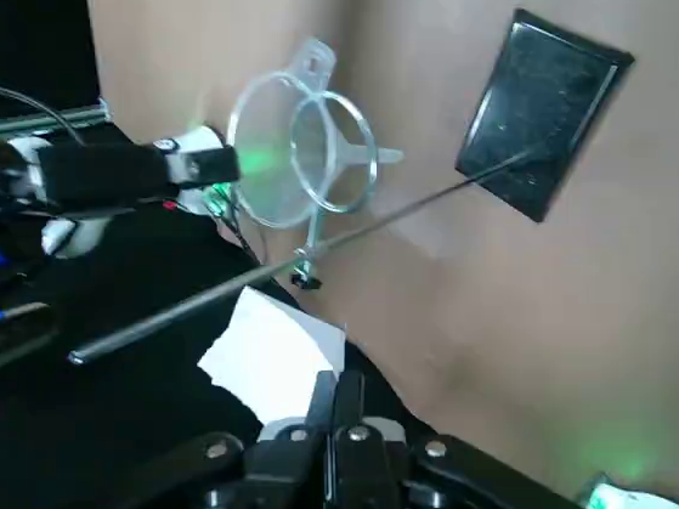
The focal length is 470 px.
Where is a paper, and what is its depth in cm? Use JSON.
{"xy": [267, 358], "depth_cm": 17.3}
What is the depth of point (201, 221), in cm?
116.0
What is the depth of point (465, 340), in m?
0.73
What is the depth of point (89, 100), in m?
1.50
